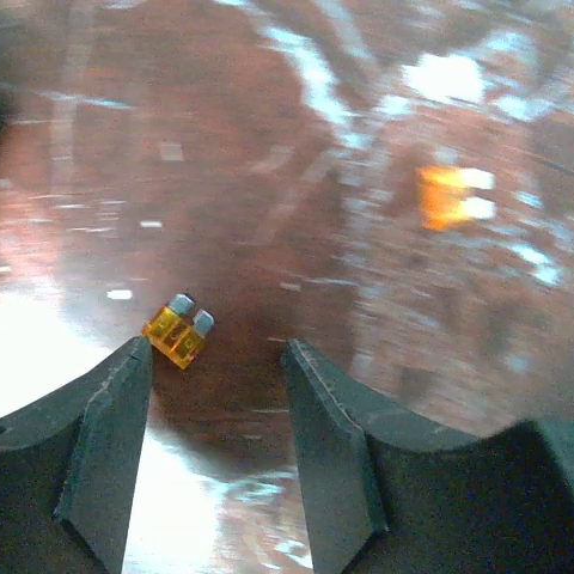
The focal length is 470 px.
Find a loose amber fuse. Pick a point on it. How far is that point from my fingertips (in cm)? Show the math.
Where the fingertips would meet: at (203, 347), depth ≈ 14.9 cm
Loose amber fuse: at (177, 333), depth ≈ 15.0 cm
Forward = object depth − fingertip depth = 15.0 − 14.9 = 0.1 cm
Right of the fingertips ≈ -0.8 cm
Down from the fingertips ≈ -0.5 cm
Distance = √(forward² + right² + down²) = √(0.1² + (-0.8)² + (-0.5)²) = 0.9 cm
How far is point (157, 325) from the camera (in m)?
0.149
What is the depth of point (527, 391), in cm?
15.3
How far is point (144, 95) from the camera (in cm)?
14.6
